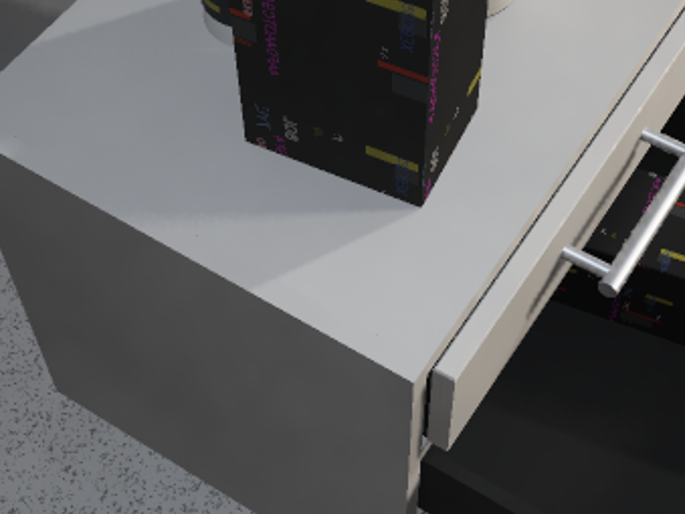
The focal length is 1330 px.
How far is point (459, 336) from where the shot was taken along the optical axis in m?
0.615

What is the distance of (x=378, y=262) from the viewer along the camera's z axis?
622 millimetres

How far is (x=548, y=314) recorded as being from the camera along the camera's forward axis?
80.7 centimetres

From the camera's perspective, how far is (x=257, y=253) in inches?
24.63

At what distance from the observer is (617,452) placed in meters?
0.755

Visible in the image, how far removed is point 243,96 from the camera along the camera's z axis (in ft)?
2.080

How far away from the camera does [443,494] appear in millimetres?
708
